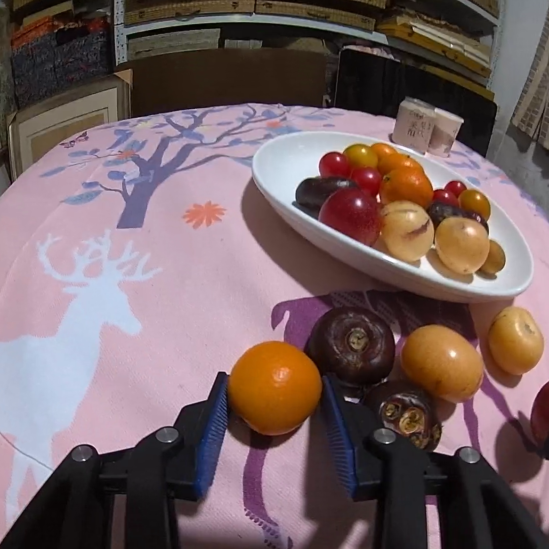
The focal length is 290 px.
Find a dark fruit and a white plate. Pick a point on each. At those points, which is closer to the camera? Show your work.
Dark fruit: pixel (351, 343), depth ≈ 12.5 cm
White plate: pixel (288, 158), depth ≈ 24.1 cm
Comparison: 12.5 < 24.1
Closer: dark fruit
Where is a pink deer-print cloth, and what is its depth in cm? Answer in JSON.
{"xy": [137, 260], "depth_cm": 17.5}
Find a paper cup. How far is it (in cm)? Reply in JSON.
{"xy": [448, 124], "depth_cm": 35.4}
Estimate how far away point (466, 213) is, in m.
0.198
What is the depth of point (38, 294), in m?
0.138
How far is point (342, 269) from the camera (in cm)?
17.9
